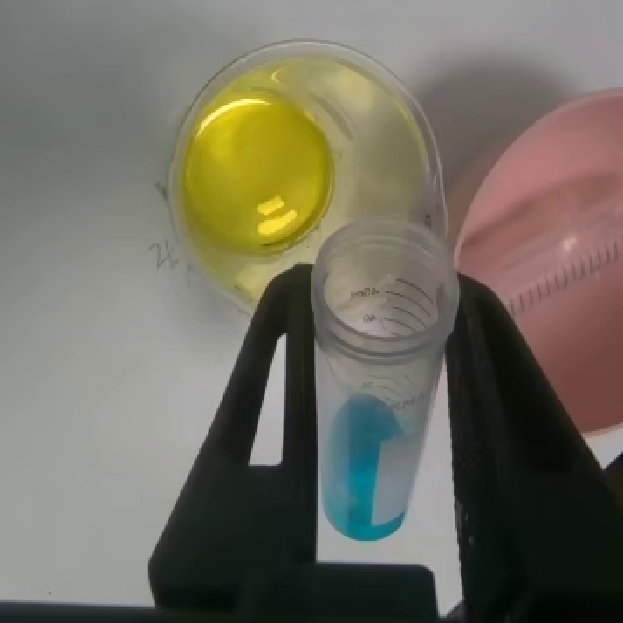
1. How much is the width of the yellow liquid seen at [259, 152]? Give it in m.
0.065 meters
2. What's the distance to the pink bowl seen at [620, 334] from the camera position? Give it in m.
0.292 meters
